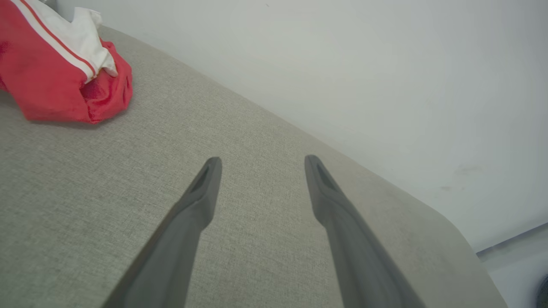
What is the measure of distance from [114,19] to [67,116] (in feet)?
1.858

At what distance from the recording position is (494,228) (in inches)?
34.34

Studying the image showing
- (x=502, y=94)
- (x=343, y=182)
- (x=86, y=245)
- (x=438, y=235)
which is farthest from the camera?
(x=502, y=94)

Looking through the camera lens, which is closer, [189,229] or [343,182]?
[189,229]

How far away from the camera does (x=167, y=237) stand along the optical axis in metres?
0.064

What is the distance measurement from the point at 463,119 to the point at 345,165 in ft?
1.545

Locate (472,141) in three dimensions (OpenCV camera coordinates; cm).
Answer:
(65.3, -2.3, 65.5)

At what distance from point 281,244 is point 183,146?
0.553 ft

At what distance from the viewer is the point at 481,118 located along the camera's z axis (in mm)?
611

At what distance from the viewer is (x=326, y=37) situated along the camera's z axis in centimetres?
53.9

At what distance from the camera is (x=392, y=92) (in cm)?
59.7

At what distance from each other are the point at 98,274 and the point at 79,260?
18mm

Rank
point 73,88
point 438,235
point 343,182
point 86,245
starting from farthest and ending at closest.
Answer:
point 438,235 → point 343,182 → point 73,88 → point 86,245

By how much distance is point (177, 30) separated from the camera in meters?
0.572

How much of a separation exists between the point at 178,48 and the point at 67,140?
1.631 ft

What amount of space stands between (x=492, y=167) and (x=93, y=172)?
107.8 centimetres

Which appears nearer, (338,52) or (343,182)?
(343,182)

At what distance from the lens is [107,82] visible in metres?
0.244

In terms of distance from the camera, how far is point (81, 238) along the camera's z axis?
6.20 inches

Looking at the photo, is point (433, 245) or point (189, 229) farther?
point (433, 245)

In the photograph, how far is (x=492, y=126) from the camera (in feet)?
2.033

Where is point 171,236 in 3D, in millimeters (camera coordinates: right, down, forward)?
(-32, 28, 65)

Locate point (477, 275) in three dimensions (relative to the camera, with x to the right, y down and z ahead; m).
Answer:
(0.474, 0.295, 0.450)
